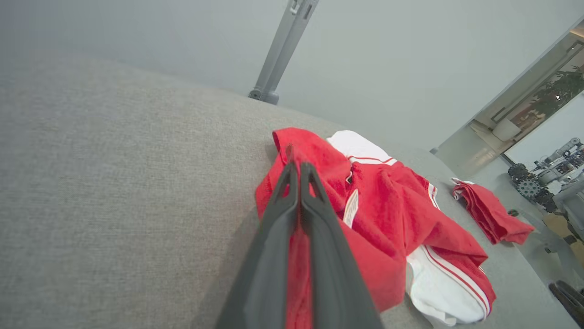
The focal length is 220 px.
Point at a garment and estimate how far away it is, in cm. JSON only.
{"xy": [502, 226], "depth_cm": 38.5}
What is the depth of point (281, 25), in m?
0.553
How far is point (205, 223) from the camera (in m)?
0.176
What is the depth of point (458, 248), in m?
0.250
